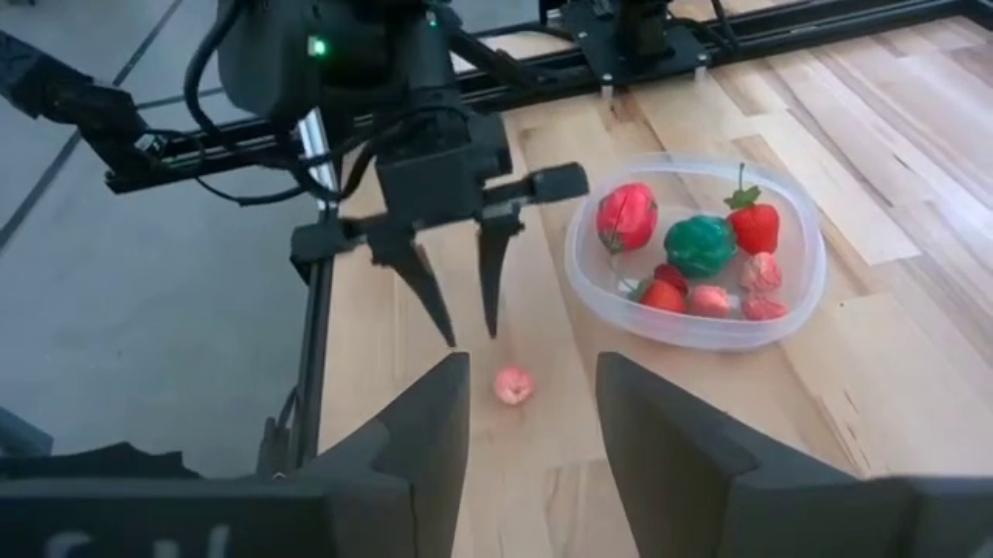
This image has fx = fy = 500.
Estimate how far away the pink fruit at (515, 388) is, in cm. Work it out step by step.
Physical size ≈ 2.7 cm
Edge pixels: (499, 372), (527, 399)
Apparent size = √((527 − 499)² + (399 − 372)²) = 39 px
Depth = focal length × physical size / apparent size = 500 × 2.7 / 39 = 34.6 cm
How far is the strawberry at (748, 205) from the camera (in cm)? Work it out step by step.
Physical size ≈ 5.9 cm
Edge pixels: (739, 181), (767, 251)
Apparent size = √((767 − 739)² + (251 − 181)²) = 75 px
Depth = focal length × physical size / apparent size = 500 × 5.9 / 75 = 39.3 cm
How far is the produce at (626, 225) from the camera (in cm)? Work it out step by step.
Physical size ≈ 5.3 cm
Edge pixels: (626, 183), (626, 250)
Apparent size = 250 − 183 = 67 px
Depth = focal length × physical size / apparent size = 500 × 5.3 / 67 = 39.6 cm
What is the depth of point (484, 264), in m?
0.32
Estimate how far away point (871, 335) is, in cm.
34.3
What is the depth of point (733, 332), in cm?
34.0
